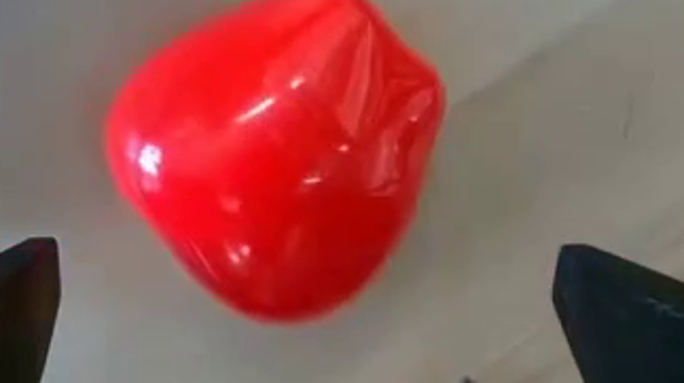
Q1. Not the length, the width: how wide is the glossy red fruit? Use cm.
A1. 4.8

